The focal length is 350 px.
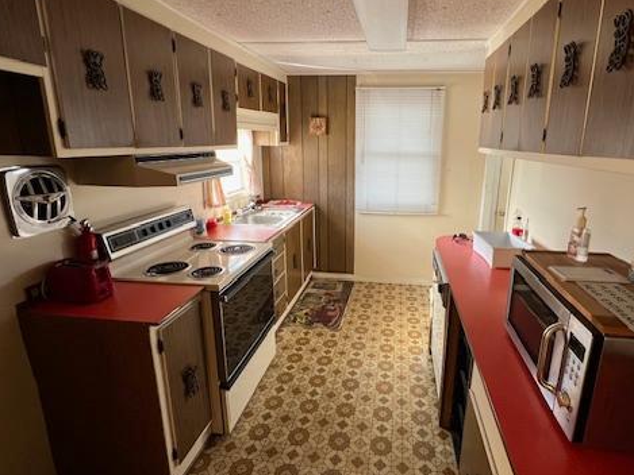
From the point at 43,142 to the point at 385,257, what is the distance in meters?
3.33

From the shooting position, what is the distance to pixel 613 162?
0.86 metres

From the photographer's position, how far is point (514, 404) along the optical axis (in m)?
1.04

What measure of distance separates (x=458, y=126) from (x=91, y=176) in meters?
3.22

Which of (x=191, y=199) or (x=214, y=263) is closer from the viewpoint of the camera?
(x=214, y=263)

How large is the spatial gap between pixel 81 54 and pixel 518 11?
2.05m

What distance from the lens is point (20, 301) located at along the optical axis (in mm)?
1667

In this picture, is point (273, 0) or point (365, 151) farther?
point (365, 151)

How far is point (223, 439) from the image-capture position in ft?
7.01

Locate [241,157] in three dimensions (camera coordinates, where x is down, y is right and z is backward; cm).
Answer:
(-83, -74, -364)

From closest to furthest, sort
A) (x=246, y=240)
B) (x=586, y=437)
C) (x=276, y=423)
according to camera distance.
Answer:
(x=586, y=437)
(x=276, y=423)
(x=246, y=240)

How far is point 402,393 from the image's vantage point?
7.90 ft

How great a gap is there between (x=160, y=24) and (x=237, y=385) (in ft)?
6.62

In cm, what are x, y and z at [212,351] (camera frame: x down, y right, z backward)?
(61, -55, -199)

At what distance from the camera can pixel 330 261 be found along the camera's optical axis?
4.25 metres

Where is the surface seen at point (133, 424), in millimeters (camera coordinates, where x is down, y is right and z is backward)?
(830, -804, -1695)

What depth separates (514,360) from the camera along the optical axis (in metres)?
1.25

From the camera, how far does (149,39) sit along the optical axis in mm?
1775

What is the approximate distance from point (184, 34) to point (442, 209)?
292cm

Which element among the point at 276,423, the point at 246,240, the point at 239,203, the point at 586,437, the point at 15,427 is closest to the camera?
the point at 586,437

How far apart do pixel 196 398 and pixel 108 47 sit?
170 cm

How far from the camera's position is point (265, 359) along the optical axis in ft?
8.63

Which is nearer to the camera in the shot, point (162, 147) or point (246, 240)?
point (162, 147)
